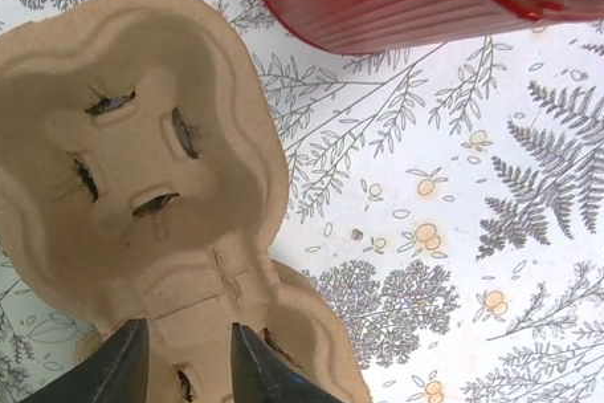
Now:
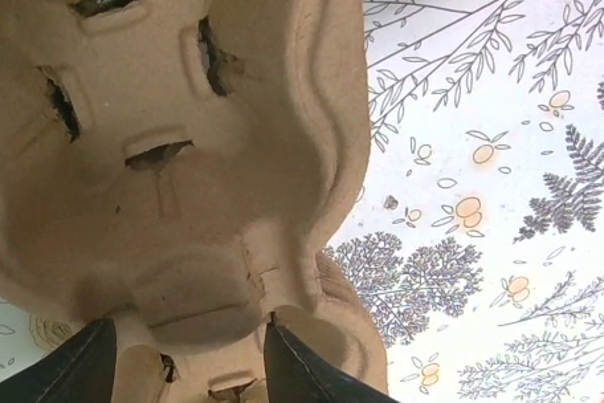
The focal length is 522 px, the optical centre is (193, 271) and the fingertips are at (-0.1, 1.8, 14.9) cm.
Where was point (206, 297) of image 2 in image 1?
[189, 292]
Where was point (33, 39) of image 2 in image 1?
[63, 134]
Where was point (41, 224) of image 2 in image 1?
[71, 252]
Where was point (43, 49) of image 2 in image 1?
[70, 140]
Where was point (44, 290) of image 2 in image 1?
[75, 296]
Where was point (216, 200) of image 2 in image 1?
[195, 225]
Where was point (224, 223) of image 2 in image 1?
[200, 237]
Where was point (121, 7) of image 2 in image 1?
[118, 107]
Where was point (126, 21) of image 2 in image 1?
[123, 116]
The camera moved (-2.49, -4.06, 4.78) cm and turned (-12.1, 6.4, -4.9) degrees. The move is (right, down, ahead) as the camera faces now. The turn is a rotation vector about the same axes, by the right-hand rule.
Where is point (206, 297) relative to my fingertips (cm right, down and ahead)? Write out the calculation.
In image 1: (189, 292)
Lens distortion: small
With the camera's turn undone = (189, 292) rotated by (12.1, -6.4, 4.9) degrees = (133, 178)
Shift in y = 178 - 297 = -119 px
Pixels from centre = 178 - 271 = -93 px
Depth = (focal length * move down - pixels from centre * move ahead) / shift = (522 * (-4.06) - (-93) * 4.78) / (-119) = (-2119.32 - (-444.54)) / (-119) = -1674.78 / (-119) = 14.1 cm
Right of the camera = (x - centre x) * depth / focal length = (206 - 193) * 14.1 / 522 = 0.4 cm
Down from the camera = (y - centre y) * depth / focal length = (297 - 271) * 14.1 / 522 = 0.7 cm
Offset = (right, down, depth) - fingertips = (0.4, 0.7, 14.1) - (-0.1, 1.8, 14.9) = (0.5, -1.1, -0.8) cm
Is that point where the fingertips would close? maybe
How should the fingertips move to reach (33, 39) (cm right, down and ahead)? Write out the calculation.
In image 1: (63, 134)
Lens distortion: small
With the camera's turn undone = (63, 134) rotated by (12.1, -6.4, 4.9) degrees = (3, -15)
Shift in y = -15 - 39 = -54 px
Pixels from centre = -15 - 271 = -286 px
Depth = (focal length * move down - pixels from centre * move ahead) / shift = (522 * (-4.06) - (-286) * 4.78) / (-54) = (-2119.32 - (-1367.08)) / (-54) = -752.24 / (-54) = 13.9 cm
Right of the camera = (x - centre x) * depth / focal length = (33 - 193) * 13.9 / 522 = -4.3 cm
Down from the camera = (y - centre y) * depth / focal length = (39 - 271) * 13.9 / 522 = -6.2 cm
Offset = (right, down, depth) - fingertips = (-4.3, -6.2, 13.9) - (-0.1, 1.8, 14.9) = (-4.2, -8.0, -1.0) cm
Is that point where the fingertips would close? no
